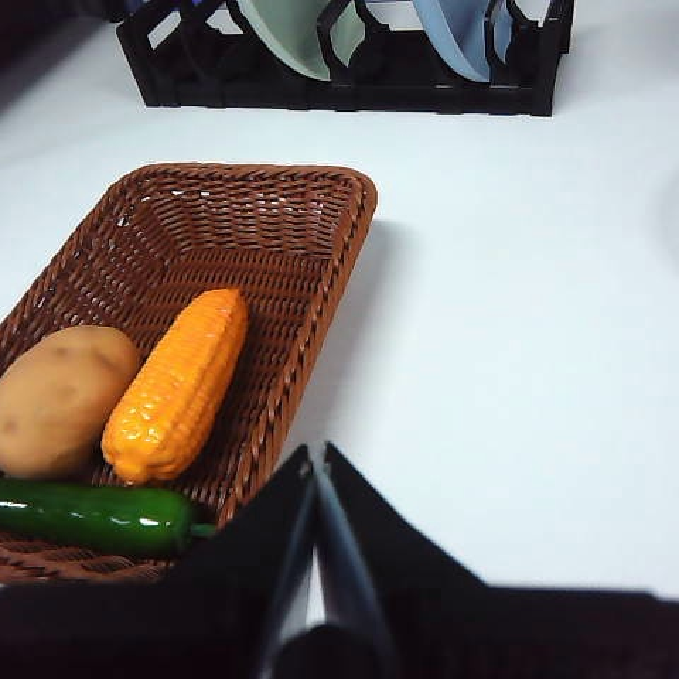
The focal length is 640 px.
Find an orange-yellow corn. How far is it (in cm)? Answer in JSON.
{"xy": [178, 382], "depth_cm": 32.4}
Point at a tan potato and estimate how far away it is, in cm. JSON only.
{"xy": [58, 399], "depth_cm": 32.5}
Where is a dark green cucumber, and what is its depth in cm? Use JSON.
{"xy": [37, 507], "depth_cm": 30.8}
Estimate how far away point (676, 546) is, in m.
0.289
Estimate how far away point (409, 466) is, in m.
0.340
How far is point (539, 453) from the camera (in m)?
0.331
